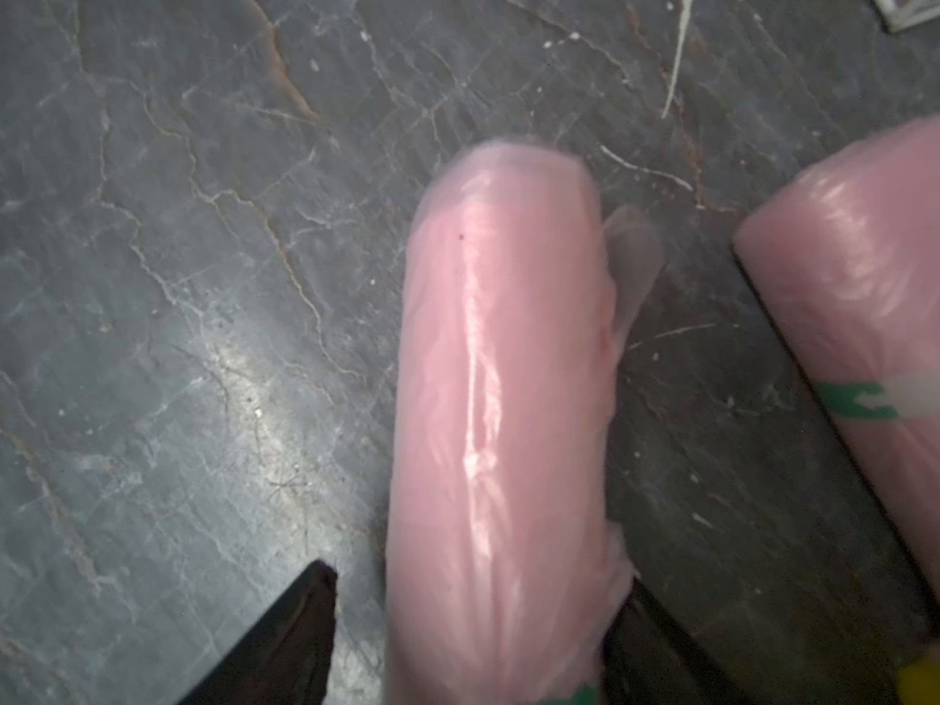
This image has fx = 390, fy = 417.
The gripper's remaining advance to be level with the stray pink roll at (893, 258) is 2.6cm.
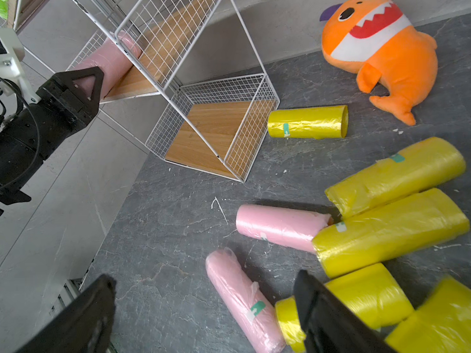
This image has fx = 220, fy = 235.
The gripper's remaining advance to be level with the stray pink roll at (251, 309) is 11.0cm.
